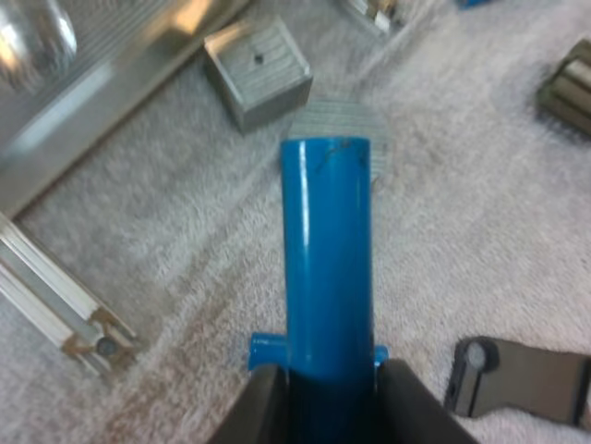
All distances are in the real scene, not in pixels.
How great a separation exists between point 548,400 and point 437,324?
0.060 m

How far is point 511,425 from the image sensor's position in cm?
27.4

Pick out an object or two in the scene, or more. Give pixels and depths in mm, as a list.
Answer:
- grey disc (319, 117): 271 mm

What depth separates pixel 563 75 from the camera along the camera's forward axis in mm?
282

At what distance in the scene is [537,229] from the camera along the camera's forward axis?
0.297 metres

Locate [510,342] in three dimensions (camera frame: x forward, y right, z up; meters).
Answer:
(0.272, 0.097, -0.053)

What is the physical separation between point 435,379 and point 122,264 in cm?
16.3

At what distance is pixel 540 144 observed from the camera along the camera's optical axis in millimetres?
308

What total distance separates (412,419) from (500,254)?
9.36 inches

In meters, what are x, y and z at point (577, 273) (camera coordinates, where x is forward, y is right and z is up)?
(0.294, 0.140, -0.021)

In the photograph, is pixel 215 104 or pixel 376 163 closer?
pixel 376 163

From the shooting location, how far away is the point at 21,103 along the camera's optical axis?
0.230 metres

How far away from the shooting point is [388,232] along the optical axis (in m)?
0.290

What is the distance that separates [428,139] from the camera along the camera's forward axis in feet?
0.996

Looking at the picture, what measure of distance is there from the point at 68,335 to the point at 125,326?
0.026 meters

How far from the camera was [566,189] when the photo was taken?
304 mm

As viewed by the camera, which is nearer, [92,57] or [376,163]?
[92,57]

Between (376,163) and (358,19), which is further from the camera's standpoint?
(358,19)
